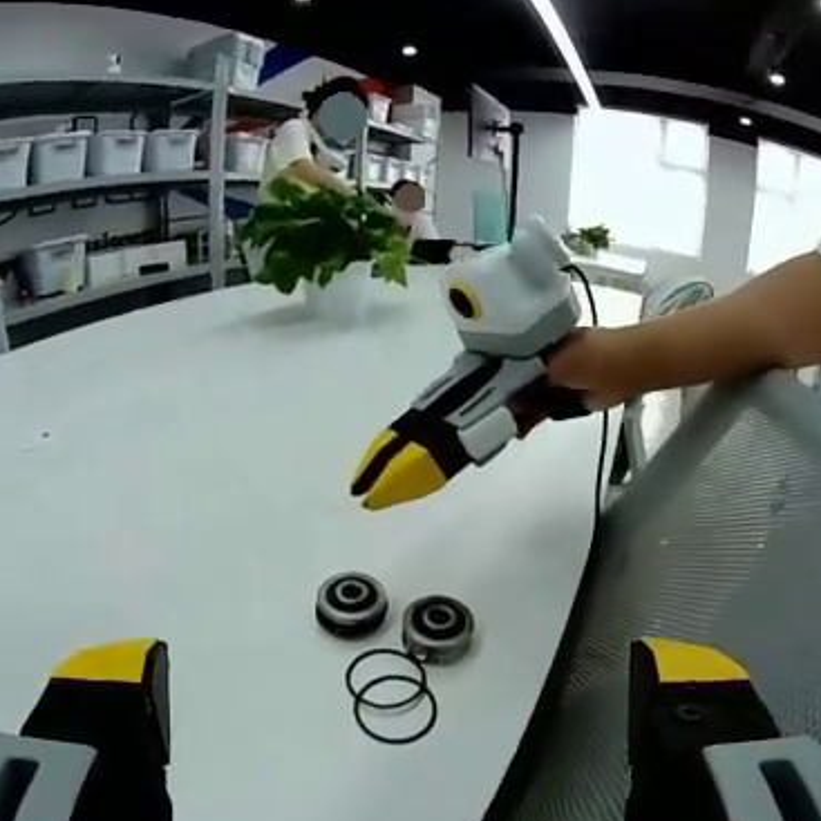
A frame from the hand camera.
measured depth of the wheels: 267 millimeters
one of the wheels - width: 43 millimeters
